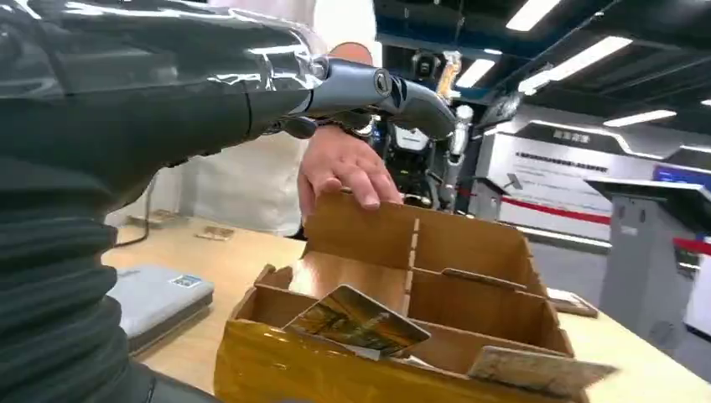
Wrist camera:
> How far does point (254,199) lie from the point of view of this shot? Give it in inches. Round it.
About 30 inches.
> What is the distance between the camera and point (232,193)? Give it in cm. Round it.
About 76 centimeters.
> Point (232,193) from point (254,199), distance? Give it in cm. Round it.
About 5 centimeters.
